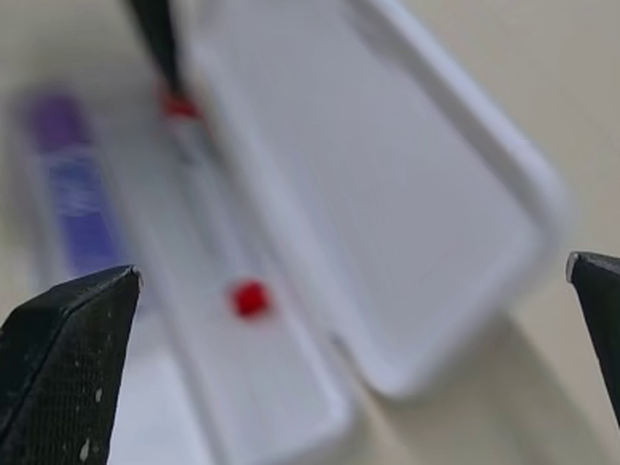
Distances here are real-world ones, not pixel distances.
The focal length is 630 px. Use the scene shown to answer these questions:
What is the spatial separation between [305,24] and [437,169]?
8.8 centimetres

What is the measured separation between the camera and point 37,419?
0.064 meters

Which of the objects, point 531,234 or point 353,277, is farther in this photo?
point 353,277

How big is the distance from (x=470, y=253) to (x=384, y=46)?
0.233 feet

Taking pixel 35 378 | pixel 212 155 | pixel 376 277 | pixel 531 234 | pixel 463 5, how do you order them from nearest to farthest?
pixel 35 378, pixel 531 234, pixel 376 277, pixel 212 155, pixel 463 5

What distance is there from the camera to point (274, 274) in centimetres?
24.2

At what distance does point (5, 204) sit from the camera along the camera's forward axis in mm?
255

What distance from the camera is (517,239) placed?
0.159m

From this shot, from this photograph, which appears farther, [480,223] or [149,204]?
[149,204]

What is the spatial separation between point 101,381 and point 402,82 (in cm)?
13.8

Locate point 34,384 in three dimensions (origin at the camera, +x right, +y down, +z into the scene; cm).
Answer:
(-2.8, 1.6, 6.4)

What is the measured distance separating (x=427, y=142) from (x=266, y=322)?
0.091 m

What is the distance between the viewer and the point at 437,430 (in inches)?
8.32

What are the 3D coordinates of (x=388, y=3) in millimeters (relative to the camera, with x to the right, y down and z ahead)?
(24, -70, 190)

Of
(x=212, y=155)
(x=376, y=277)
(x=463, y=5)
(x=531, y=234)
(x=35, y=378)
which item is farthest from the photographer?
(x=463, y=5)

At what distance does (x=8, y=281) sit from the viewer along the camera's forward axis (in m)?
0.235

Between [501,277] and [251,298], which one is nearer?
[501,277]

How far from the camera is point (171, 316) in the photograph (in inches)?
9.04

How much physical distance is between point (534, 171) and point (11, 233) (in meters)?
0.198

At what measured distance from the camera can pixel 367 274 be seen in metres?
0.211

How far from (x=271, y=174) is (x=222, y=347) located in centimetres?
7.4

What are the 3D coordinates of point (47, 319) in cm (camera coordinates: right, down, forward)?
(-3.1, 1.0, 7.4)

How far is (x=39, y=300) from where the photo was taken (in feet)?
0.264
